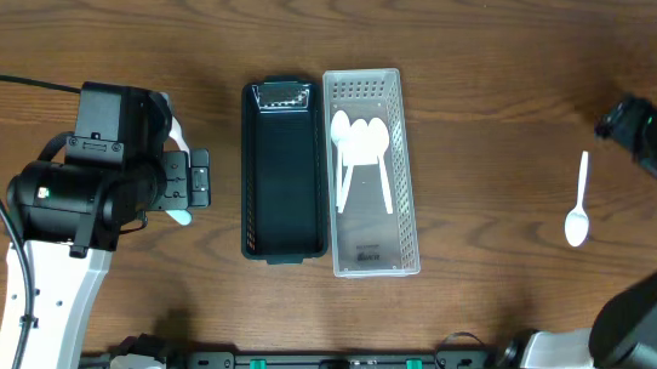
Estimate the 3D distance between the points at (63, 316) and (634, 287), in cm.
45.9
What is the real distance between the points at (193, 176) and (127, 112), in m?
0.144
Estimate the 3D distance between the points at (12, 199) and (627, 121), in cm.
70.8
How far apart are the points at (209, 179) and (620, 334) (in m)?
0.417
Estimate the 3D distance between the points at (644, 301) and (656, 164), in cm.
32.9
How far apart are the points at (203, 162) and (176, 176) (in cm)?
3.8
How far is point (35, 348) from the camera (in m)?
0.393
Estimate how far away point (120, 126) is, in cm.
47.8
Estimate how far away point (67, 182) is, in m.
0.421
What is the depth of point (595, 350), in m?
0.482
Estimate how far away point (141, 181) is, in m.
0.520
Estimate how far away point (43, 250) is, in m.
0.408
